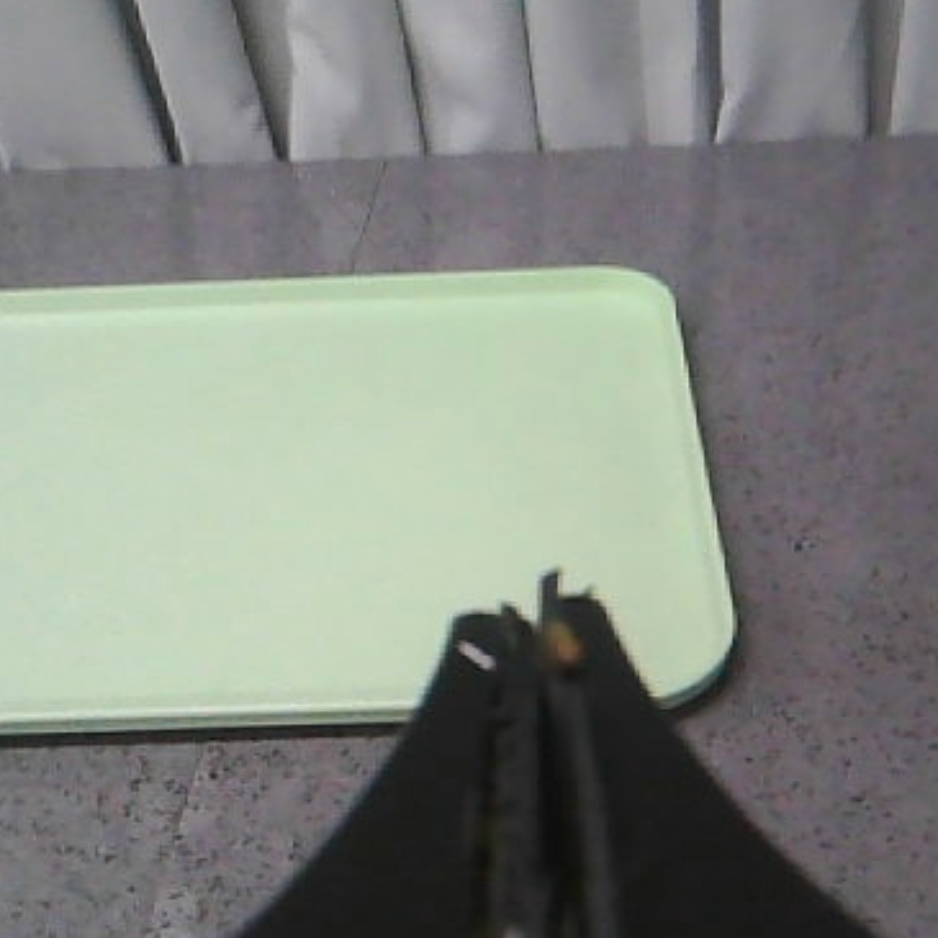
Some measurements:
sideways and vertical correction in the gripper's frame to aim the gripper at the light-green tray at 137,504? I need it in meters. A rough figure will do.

Go 0.14 m to the left and 0.14 m down.

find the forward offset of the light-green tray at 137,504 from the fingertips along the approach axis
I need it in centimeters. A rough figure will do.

32 cm or so.

